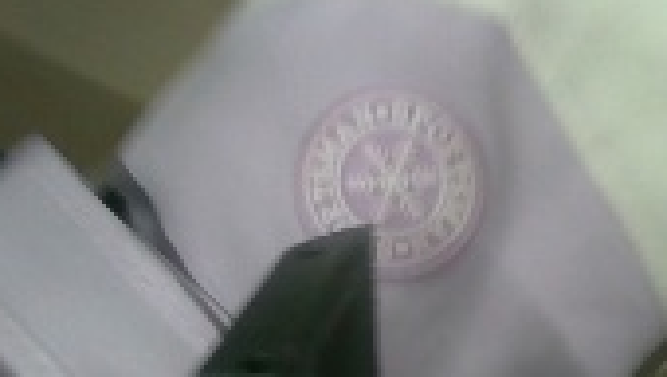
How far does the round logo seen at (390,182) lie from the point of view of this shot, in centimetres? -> 13.5 centimetres
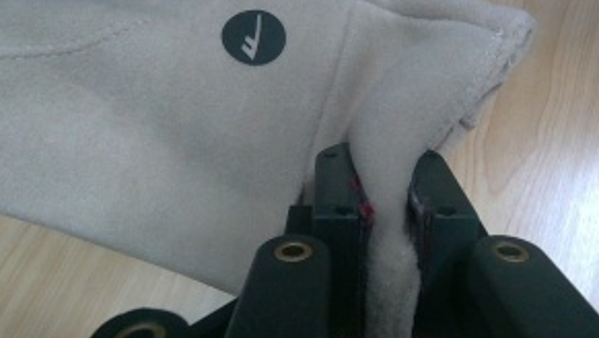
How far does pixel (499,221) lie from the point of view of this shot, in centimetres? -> 19.0 centimetres
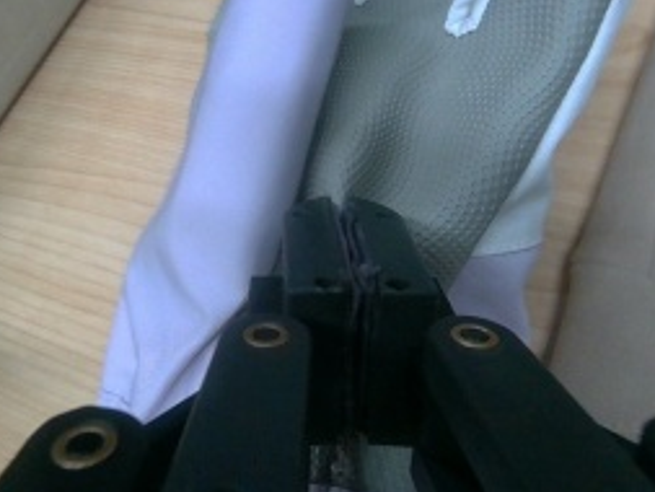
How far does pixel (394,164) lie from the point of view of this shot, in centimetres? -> 11.7 centimetres
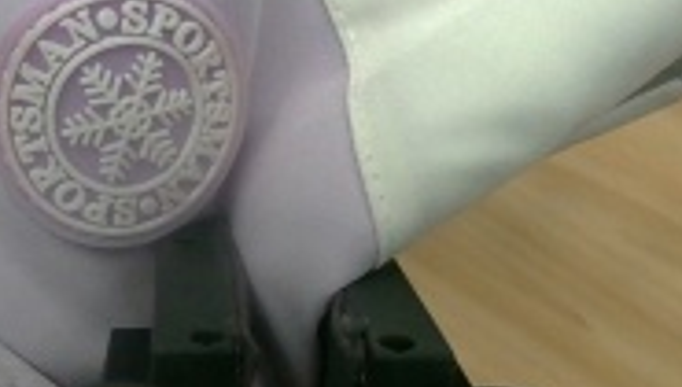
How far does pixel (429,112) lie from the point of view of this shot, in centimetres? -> 8.5 centimetres
